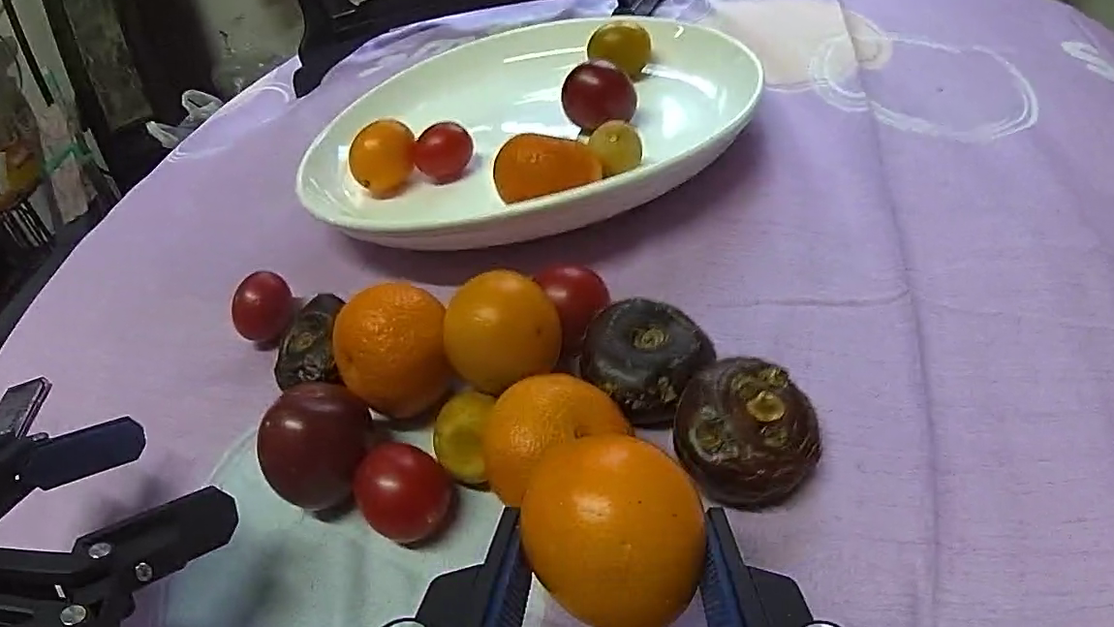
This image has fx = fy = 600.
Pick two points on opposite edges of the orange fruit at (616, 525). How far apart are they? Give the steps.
Actual span: about 3.5 cm
Edge pixels: (582, 620), (646, 442)
Apparent span = sqrt((646 - 582)^2 + (620 - 442)^2) = 189 px
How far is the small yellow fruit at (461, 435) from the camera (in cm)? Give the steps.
Actual span: about 2.6 cm
Edge pixels: (457, 479), (466, 392)
Apparent span = sqrt((466 - 457)^2 + (479 - 392)^2) = 87 px
Distance from the camera = focal length * actual span / apparent span = 600 * 2.6 / 87 = 17.9 cm
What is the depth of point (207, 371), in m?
0.24
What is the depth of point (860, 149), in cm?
26.2
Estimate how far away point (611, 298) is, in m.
0.23
